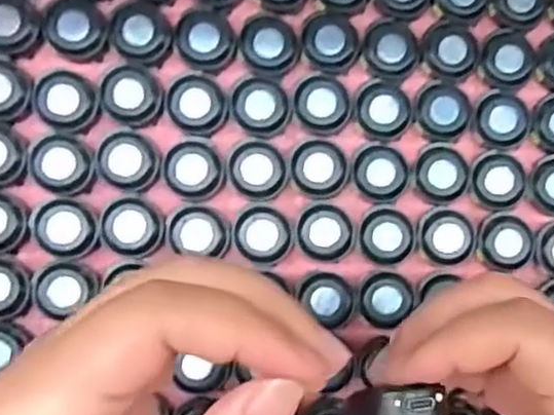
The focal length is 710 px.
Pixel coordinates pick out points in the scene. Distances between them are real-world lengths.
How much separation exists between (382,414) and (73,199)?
0.216 meters

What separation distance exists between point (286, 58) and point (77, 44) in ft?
0.326

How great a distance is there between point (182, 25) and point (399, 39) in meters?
0.107

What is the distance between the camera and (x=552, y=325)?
0.189 meters

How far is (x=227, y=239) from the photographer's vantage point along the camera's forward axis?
353mm

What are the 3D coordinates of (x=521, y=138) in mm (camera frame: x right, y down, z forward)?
(124, -36, 350)

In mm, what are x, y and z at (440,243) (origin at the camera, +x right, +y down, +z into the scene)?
(81, 18, 345)

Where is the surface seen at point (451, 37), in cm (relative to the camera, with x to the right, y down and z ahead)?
(8.8, -8.6, 35.6)

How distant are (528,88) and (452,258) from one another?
10.0 centimetres

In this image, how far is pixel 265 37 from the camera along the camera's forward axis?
36.3cm

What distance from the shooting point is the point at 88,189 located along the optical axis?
36.7 centimetres

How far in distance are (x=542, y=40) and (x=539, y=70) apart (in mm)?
16

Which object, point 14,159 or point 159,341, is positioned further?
point 14,159

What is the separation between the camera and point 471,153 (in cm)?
36.0

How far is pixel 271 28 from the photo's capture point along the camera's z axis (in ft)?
1.196

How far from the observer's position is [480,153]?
357mm

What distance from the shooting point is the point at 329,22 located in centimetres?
36.4

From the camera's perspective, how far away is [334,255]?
0.351m

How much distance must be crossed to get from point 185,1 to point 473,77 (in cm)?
14.9
